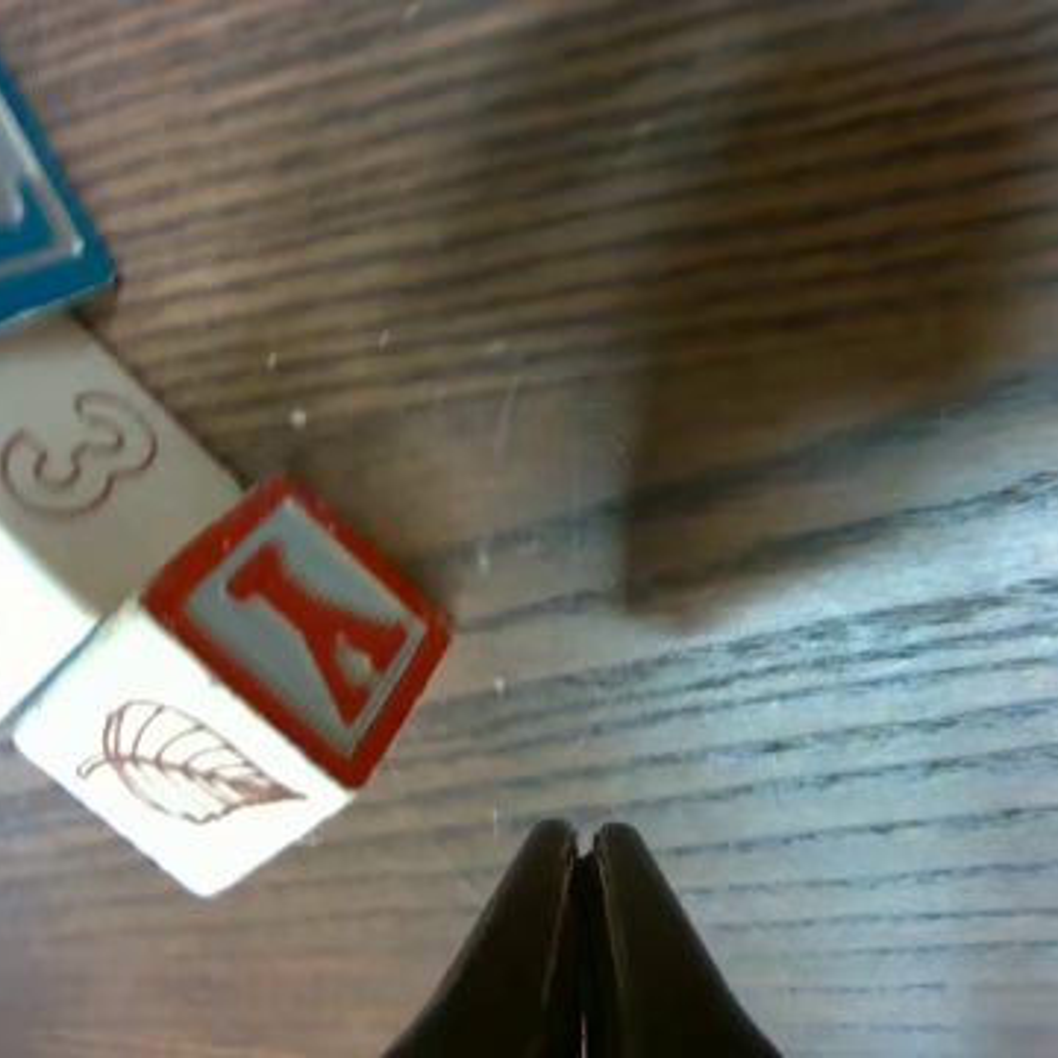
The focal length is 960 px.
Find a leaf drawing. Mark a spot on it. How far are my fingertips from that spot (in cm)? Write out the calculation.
Where the fingertips would meet: pixel (577, 875), depth ≈ 9.5 cm
Leaf drawing: pixel (186, 774), depth ≈ 9.9 cm
Ahead = object depth - fingertip depth = 9.9 - 9.5 = 0.4 cm
Right of the fingertips ≈ -4.1 cm
Down from the fingertips ≈ -0.9 cm
Straight-line distance = sqrt(ahead^2 + right^2 + down^2) = sqrt(0.4^2 + (-4.1)^2 + (-0.9)^2) = 4.2 cm
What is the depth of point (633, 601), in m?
0.112
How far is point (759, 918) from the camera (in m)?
0.131
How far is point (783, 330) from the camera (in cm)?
9.2
